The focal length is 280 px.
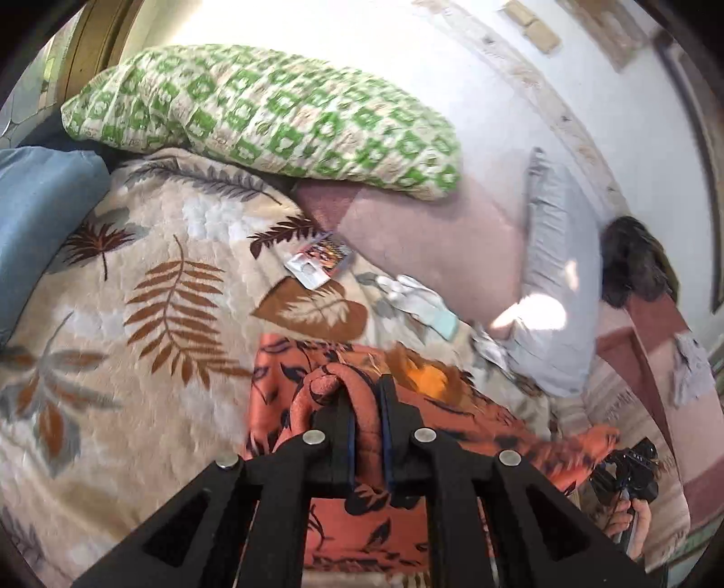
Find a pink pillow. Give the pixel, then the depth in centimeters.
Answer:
(430, 240), 49.2 centimeters

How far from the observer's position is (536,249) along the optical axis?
0.524 metres

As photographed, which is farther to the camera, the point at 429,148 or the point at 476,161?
the point at 476,161

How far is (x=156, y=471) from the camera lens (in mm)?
156

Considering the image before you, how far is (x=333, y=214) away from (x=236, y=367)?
1.021 feet

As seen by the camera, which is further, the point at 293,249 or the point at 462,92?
the point at 462,92

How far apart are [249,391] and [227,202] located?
27.5 centimetres

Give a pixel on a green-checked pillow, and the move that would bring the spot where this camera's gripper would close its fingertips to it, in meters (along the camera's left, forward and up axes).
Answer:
(272, 118), offset (0.116, 0.155, 0.287)

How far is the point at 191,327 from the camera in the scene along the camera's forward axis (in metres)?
0.250

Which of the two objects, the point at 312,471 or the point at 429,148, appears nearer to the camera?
the point at 312,471

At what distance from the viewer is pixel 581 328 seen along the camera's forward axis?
1.743 ft

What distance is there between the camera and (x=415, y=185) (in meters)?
0.387

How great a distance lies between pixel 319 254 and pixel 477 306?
1.185ft

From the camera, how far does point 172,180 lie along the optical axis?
30.9cm

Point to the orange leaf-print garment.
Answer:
[453,416]

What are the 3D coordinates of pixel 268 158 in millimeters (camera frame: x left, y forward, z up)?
(126, 322, 209)

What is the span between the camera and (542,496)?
46mm

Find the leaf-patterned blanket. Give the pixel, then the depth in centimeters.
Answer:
(150, 290), 23.7 centimeters

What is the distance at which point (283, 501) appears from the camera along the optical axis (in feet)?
0.167

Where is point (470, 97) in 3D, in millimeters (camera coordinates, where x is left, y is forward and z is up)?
(-277, 507, 539)

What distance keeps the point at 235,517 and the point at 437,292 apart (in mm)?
533
